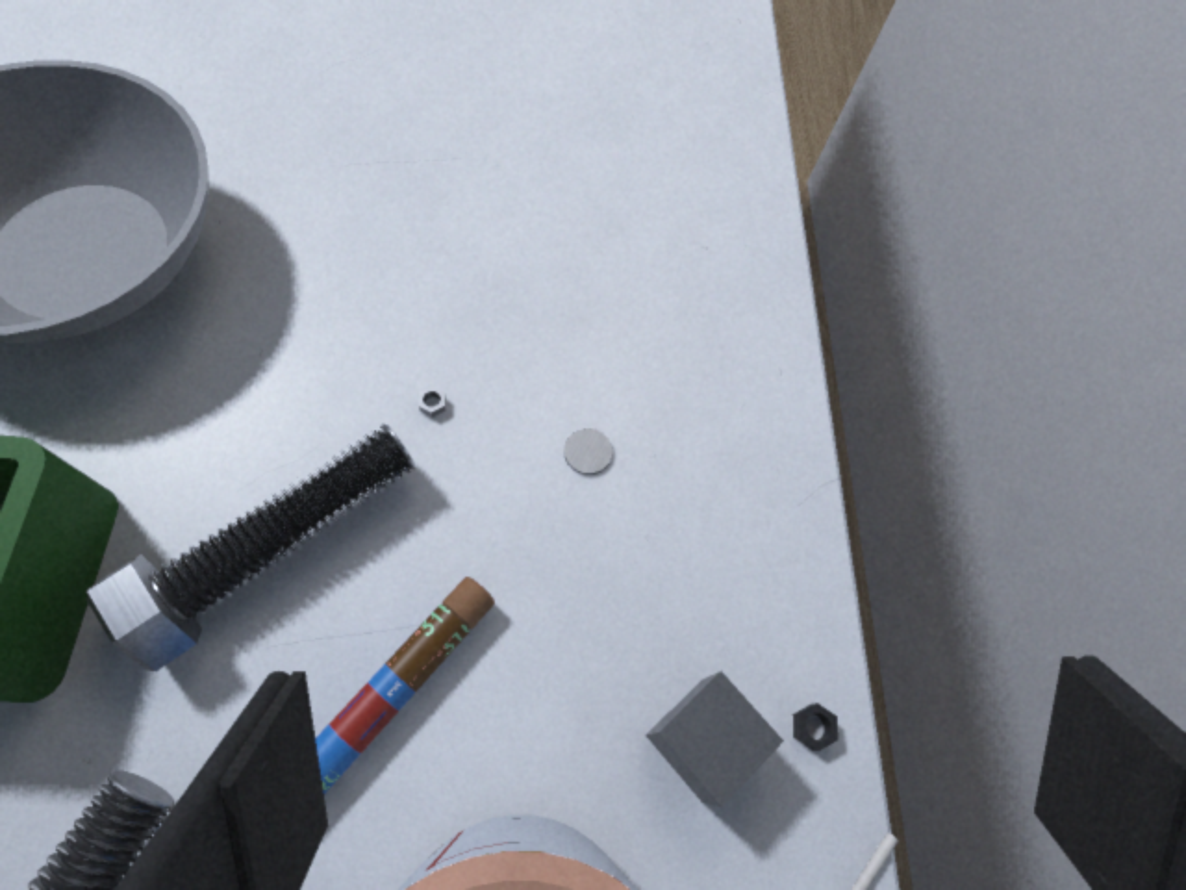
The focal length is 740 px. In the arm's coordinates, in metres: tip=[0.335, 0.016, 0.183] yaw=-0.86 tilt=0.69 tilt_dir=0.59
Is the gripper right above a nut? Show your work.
Nut: at (827, 725)
Where the gripper would land, going straight down: (583, 754)
Error right in the image ~ 0.082 m
Error up in the image ~ 0.008 m
Image right, in the arm's axes = (cos(yaw), sin(yaw)) = (cos(-0.86), sin(-0.86)) = (0.652, -0.758)
Image up, in the arm's axes = (-sin(yaw), cos(yaw)) = (0.758, 0.652)
Move = error right * image right + error up * image up = 0.082 * (0.652, -0.758) + 0.008 * (0.758, 0.652) = (0.060, -0.057) m
Goal = tip + move = (0.335, 0.016) + (0.060, -0.057) = (0.395, -0.041) m
Distance to move = sqrt(0.060**2 + (-0.057)**2) = 0.083 m
Lined up (within 0.02 m)? 0.083 >= 0.02, so no
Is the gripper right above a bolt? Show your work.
Bolt: at (195, 581)
Where the gripper would land, going straight down: (583, 754)
Error right in the image ~ -0.122 m
Error up in the image ~ 0.052 m
Image right, in the arm's axes = (cos(yaw), sin(yaw)) = (cos(-0.86), sin(-0.86)) = (0.652, -0.758)
Image up, in the arm's axes = (-sin(yaw), cos(yaw)) = (0.758, 0.652)
Move = error right * image right + error up * image up = -0.122 * (0.652, -0.758) + 0.052 * (0.758, 0.652) = (-0.040, 0.126) m
Goal = tip + move = (0.335, 0.016) + (-0.040, 0.126) = (0.295, 0.142) m
Distance to move = sqrt((-0.040)**2 + 0.126**2) = 0.132 m
Lined up (within 0.02 m)? 0.132 >= 0.02, so no
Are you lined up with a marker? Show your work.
Marker: at (399, 679)
Where the gripper would land, going straight down: (583, 754)
Error right in the image ~ -0.058 m
Error up in the image ~ 0.023 m
Image right, in the arm's axes = (cos(yaw), sin(yaw)) = (cos(-0.86), sin(-0.86)) = (0.652, -0.758)
Image up, in the arm's axes = (-sin(yaw), cos(yaw)) = (0.758, 0.652)
Move = error right * image right + error up * image up = -0.058 * (0.652, -0.758) + 0.023 * (0.758, 0.652) = (-0.020, 0.059) m
Goal = tip + move = (0.335, 0.016) + (-0.020, 0.059) = (0.315, 0.075) m
Distance to move = sqrt((-0.020)**2 + 0.059**2) = 0.062 m
Lined up (within 0.02 m)? 0.062 >= 0.02, so no
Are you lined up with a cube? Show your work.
Cube: at (714, 738)
Where the gripper would land, going straight down: (583, 754)
Error right in the image ~ 0.037 m
Error up in the image ~ 0.003 m
Image right, in the arm's axes = (cos(yaw), sin(yaw)) = (cos(-0.86), sin(-0.86)) = (0.652, -0.758)
Image up, in the arm's axes = (-sin(yaw), cos(yaw)) = (0.758, 0.652)
Move = error right * image right + error up * image up = 0.037 * (0.652, -0.758) + 0.003 * (0.758, 0.652) = (0.026, -0.026) m
Goal = tip + move = (0.335, 0.016) + (0.026, -0.026) = (0.361, -0.010) m
Distance to move = sqrt(0.026**2 + (-0.026)**2) = 0.037 m
Lined up (within 0.02 m)? 0.037 >= 0.02, so no
